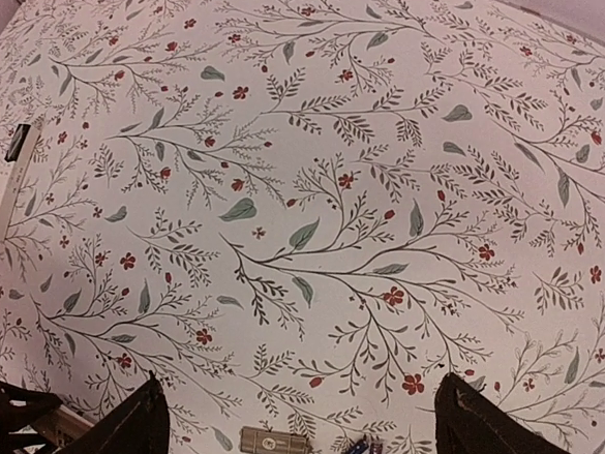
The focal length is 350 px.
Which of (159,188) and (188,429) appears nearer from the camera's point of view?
(188,429)

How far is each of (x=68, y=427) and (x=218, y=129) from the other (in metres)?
0.33

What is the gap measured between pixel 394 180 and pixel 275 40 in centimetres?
20.2

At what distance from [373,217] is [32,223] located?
0.38m

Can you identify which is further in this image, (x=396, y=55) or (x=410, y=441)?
(x=396, y=55)

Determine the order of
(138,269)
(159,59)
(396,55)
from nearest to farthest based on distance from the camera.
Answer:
(138,269) < (396,55) < (159,59)

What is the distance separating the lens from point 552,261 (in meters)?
0.27

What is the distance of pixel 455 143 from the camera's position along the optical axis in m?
0.30

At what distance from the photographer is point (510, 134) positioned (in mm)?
297

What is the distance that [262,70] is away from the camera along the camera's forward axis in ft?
1.11

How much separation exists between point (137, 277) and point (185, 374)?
0.10 metres

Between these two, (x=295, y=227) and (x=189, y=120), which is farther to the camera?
(x=189, y=120)

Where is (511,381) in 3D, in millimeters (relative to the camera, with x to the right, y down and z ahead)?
(180, 134, 248)

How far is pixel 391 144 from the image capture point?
0.31 m

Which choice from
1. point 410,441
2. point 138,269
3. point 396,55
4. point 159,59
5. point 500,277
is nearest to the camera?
point 410,441

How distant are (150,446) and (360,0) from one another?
44.0 cm

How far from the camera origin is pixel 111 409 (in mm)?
277

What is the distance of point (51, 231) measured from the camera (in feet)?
1.07

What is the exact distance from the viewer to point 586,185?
276 mm

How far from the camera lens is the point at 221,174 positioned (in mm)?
317

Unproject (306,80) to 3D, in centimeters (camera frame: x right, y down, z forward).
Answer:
(0.4, -14.6, 33.1)

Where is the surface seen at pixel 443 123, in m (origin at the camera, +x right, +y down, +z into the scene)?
(0.133, -0.097, 0.306)

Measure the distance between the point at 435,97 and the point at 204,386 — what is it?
0.34 m
